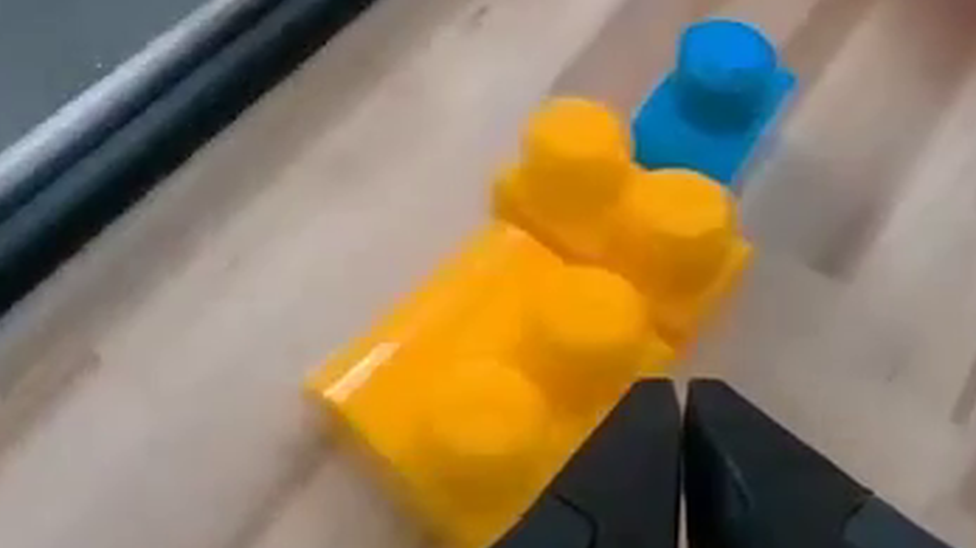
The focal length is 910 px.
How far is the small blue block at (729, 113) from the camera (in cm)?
26.1
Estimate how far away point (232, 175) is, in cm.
27.3
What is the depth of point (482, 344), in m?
0.198
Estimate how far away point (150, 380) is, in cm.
23.6
